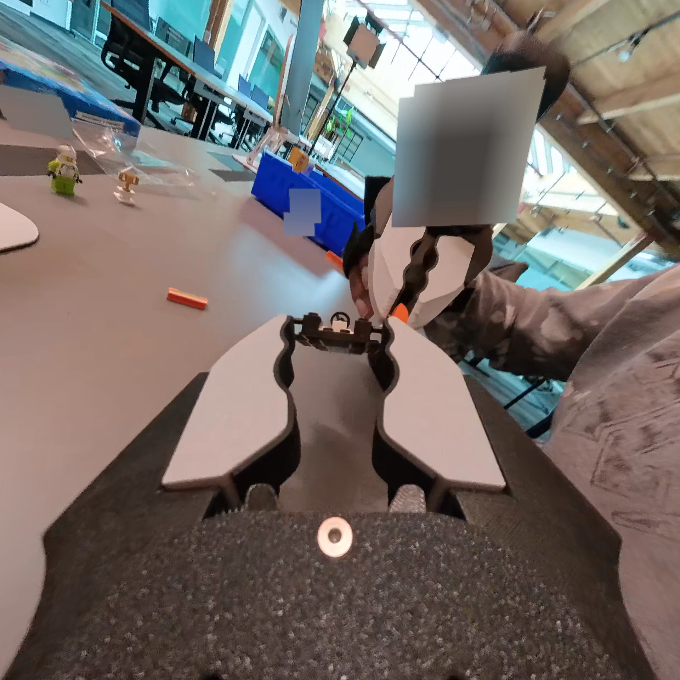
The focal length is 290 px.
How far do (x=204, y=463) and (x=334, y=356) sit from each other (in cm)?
28.3

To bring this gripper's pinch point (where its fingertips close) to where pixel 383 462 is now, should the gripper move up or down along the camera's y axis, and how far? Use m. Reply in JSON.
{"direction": "down", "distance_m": 0.041}

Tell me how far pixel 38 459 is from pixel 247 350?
0.388ft

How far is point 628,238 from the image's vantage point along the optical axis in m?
4.926

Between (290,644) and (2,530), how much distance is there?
144 millimetres

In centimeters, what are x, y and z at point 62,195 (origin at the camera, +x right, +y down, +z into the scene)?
(-26.9, -14.0, 27.6)

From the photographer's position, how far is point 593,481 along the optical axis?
239 mm

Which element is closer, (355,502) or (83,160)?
(355,502)

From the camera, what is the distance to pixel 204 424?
7.3 cm

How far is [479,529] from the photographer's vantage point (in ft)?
0.166

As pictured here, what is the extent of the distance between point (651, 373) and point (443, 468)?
0.298 m

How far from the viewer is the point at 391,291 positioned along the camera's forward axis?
167 millimetres

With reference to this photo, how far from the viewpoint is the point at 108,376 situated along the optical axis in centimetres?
17.4

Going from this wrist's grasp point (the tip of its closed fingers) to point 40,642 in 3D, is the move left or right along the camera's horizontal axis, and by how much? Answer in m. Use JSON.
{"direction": "left", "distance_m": 0.041}

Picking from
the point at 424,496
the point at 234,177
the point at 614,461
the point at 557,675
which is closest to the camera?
the point at 557,675

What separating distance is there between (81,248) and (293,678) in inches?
12.49

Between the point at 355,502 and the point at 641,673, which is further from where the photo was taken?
the point at 355,502

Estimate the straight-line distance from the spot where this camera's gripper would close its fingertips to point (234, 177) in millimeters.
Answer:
787

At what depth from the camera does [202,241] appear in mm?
371

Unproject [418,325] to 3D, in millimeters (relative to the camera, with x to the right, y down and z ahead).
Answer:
(47, -9, 171)

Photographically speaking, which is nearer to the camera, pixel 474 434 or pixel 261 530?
pixel 261 530

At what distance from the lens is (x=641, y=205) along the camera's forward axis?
14.641ft

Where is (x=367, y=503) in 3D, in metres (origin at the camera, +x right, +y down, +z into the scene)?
(0.021, 0.123, 0.214)

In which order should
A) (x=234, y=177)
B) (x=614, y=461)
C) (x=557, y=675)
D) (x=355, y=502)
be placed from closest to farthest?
(x=557, y=675)
(x=355, y=502)
(x=614, y=461)
(x=234, y=177)

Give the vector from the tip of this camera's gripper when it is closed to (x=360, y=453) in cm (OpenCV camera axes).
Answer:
(1.9, 10.8, 10.5)

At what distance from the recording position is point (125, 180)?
32.0cm

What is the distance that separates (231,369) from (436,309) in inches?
5.13
